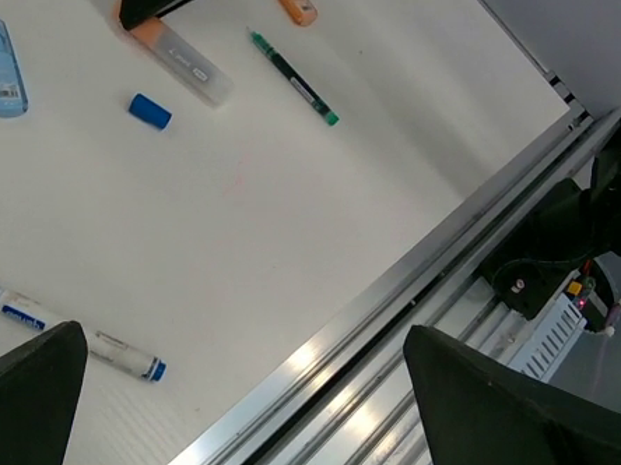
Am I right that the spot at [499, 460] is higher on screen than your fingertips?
No

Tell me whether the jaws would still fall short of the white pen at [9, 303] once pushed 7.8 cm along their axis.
Yes

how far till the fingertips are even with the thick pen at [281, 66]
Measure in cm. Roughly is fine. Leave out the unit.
39

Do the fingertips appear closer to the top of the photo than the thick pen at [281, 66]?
No

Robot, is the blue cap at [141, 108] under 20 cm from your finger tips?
No

